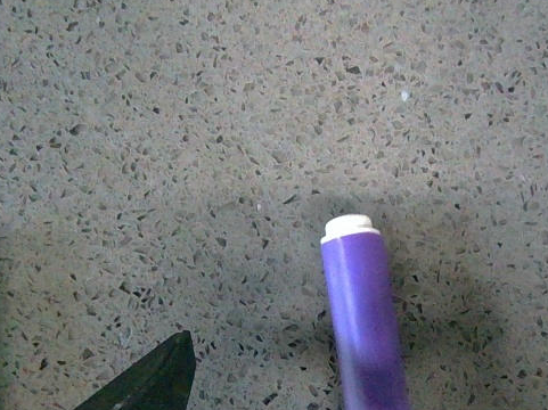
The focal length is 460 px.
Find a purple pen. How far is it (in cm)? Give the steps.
Location: (353, 252)
Edges: (342, 375), (403, 366)
Span in the image = sqrt((403 - 342)^2 + (375 - 366)^2) = 62 px
True span ≈ 1.5 cm
Distance from the camera = focal length * true span / span in the image = 460 * 1.5 / 62 = 11.1 cm
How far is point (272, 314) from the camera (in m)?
0.120
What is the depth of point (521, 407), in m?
0.117
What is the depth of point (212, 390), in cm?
11.6
